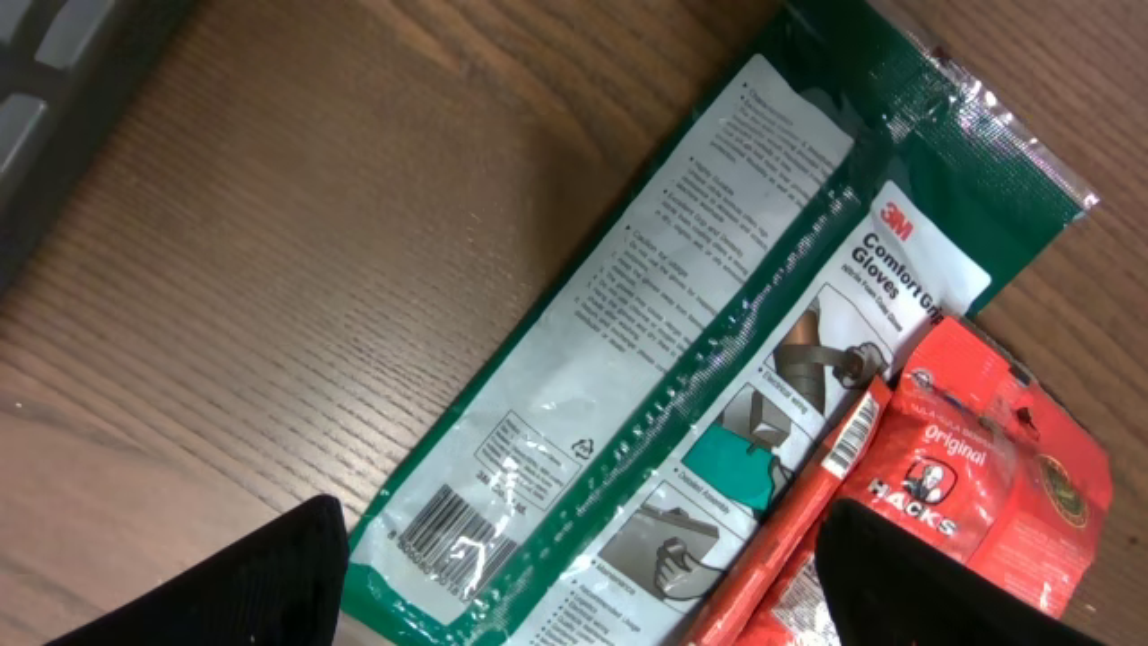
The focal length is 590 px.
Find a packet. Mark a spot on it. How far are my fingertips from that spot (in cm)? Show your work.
Where the fingertips would meet: at (573, 530), depth ≈ 9.5 cm
Packet: at (851, 198), depth ≈ 21.5 cm
Ahead = object depth − fingertip depth = 21.5 − 9.5 = 12.0 cm
Right of the fingertips ≈ 10.2 cm
Down from the fingertips ≈ -8.0 cm
Straight-line distance = √(ahead² + right² + down²) = √(12.0² + 10.2² + (-8.0)²) = 17.7 cm
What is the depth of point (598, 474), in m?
0.215
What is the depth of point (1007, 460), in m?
0.214
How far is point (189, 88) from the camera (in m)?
0.206
